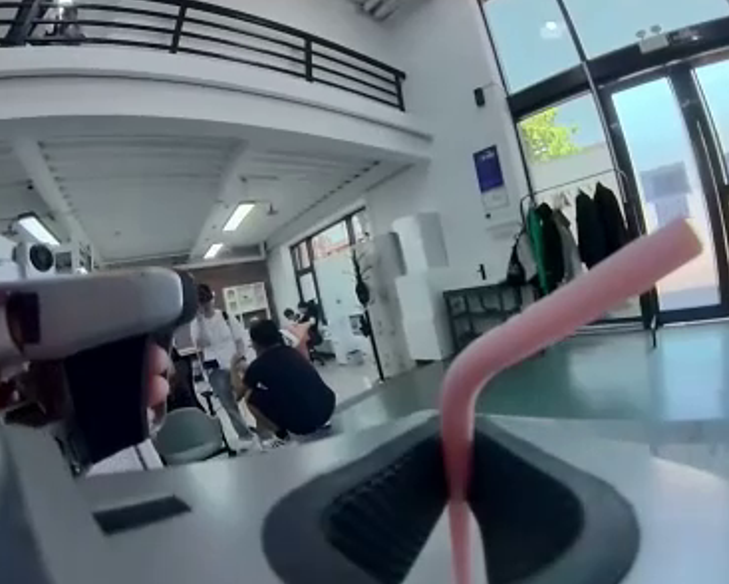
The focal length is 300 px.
**Give me the depth of point (x=535, y=2).**
~2.05 m.

**i need the depth for point (x=330, y=330)**
~5.45 m.

**Length of the straight line joining point (x=366, y=410) and point (x=328, y=114)?**
~2.69 m.

